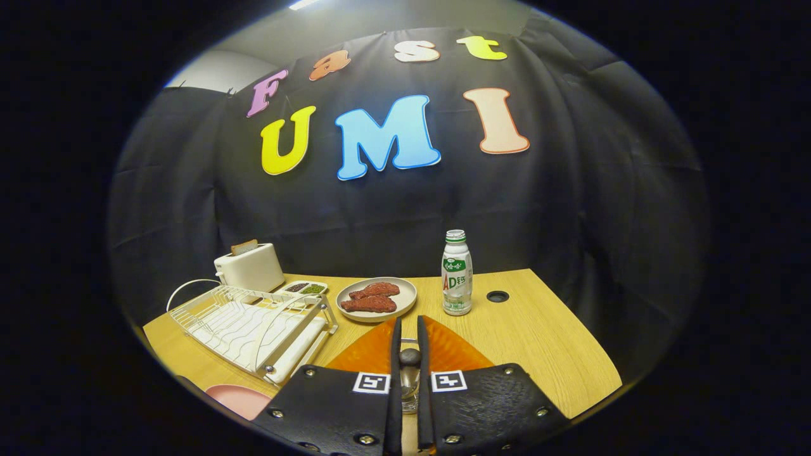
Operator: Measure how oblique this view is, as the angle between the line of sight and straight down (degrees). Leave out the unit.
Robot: 82
